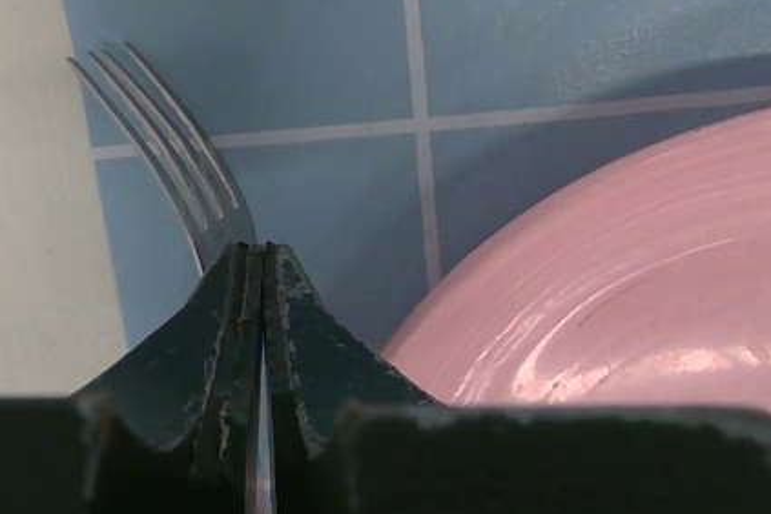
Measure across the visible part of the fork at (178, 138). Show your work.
Physical size ≈ 1.4 cm
Endpoints: (146, 159), (199, 126)
Size in pixels = √((199 - 146)² + (159 - 126)²) = 62 px
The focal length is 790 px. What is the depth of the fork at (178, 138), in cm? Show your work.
Distance from the camera = focal length · physical size / size in pixels = 790 · 1.4 / 62 = 17.8 cm
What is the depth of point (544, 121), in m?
0.156
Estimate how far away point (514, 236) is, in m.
0.138
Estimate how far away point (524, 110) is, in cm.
15.6
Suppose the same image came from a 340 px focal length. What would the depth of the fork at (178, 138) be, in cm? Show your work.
Distance from the camera = focal length · physical size / size in pixels = 340 · 1.4 / 62 = 7.7 cm
